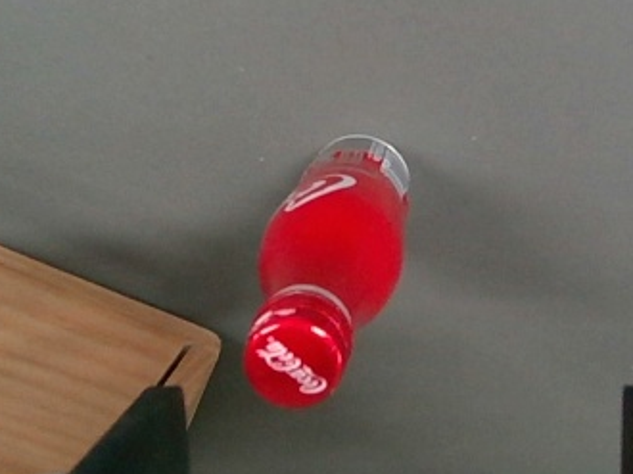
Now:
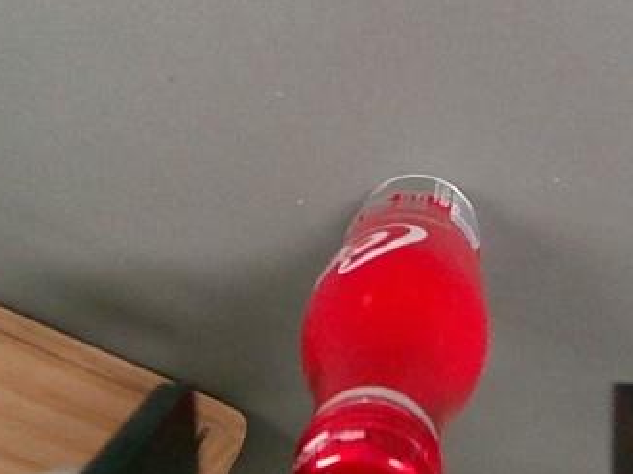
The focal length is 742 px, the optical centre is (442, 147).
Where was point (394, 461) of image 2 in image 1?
[315, 328]
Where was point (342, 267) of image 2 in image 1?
[288, 207]
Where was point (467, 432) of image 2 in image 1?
[399, 347]
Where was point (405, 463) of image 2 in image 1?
[323, 330]
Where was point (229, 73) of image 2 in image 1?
[198, 52]
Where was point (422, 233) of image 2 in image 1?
[352, 181]
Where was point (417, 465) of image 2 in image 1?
[332, 332]
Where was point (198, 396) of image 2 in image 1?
[179, 321]
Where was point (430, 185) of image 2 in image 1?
[367, 143]
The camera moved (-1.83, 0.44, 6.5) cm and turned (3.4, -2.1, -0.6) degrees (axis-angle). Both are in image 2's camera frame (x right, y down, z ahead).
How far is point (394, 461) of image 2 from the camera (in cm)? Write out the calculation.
In image 1: (315, 328)
Lens distortion: small
With the camera's turn undone = (315, 328) rotated by (-3.4, 2.1, 0.6) degrees = (339, 373)
Disparity in y = 373 − 461 = -88 px
Pixels from centre = 373 − 147 = 226 px
Depth = (focal length × move down − pixels from centre × move ahead) / disparity = (742 × 0.44 − 226 × 6.5) / (-88) = (326.48 − 1469) / (-88) = -1142.52 / (-88) = 13.0 cm
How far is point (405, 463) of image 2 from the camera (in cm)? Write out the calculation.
In image 1: (323, 330)
Lens distortion: small
With the camera's turn undone = (323, 330) rotated by (-3.4, 2.1, 0.6) degrees = (347, 375)
Disparity in y = 375 − 463 = -88 px
Pixels from centre = 375 − 147 = 228 px
Depth = (focal length × move down − pixels from centre × move ahead) / disparity = (742 × 0.44 − 228 × 6.5) / (-88) = (326.48 − 1482) / (-88) = -1155.52 / (-88) = 13.1 cm
